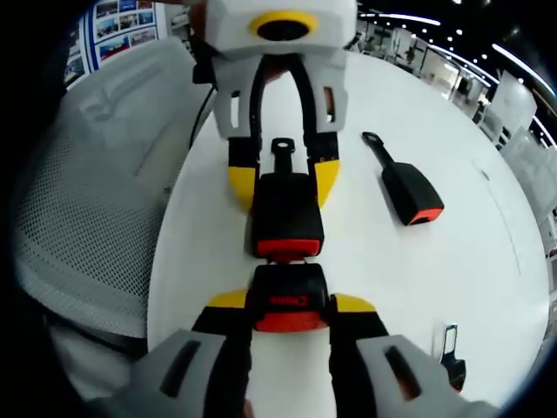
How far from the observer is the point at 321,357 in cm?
10.2

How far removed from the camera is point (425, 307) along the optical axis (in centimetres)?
11.5

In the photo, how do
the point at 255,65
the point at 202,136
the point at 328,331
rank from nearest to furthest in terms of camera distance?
the point at 255,65
the point at 328,331
the point at 202,136

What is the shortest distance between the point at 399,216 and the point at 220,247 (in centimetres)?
17.5

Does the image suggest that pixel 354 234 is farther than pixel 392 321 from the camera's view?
Yes

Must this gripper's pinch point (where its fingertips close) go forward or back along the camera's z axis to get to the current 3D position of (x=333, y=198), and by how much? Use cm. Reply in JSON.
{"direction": "forward", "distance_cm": 5.1}

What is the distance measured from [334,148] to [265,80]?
7.6 centimetres

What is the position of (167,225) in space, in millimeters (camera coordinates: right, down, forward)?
(-117, 12, 158)

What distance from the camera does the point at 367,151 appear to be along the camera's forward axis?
0.720 ft

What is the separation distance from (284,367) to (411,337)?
10.9 cm

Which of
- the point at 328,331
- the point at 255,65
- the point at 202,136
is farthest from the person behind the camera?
the point at 202,136

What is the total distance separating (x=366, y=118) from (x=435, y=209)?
214 mm

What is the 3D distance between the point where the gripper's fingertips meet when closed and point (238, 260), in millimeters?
50

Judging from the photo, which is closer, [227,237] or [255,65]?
[255,65]

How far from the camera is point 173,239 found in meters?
0.150

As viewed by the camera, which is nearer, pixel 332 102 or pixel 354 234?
pixel 332 102

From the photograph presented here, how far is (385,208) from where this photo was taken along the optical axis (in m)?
0.171

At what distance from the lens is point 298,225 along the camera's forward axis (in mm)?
126

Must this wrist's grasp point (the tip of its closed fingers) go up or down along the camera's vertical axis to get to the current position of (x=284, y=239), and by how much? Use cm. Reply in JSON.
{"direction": "up", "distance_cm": 4.5}

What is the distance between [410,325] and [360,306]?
85 millimetres

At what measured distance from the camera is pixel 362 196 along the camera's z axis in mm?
179

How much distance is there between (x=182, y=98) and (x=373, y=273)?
376mm

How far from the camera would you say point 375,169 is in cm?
20.2

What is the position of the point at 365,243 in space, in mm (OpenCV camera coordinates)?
(72, 27, 151)

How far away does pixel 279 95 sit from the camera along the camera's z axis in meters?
0.315

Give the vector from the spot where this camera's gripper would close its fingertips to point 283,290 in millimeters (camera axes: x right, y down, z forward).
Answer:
(-5, -14, -18)

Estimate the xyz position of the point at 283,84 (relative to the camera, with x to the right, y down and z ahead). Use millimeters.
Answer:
(-3, -300, 355)
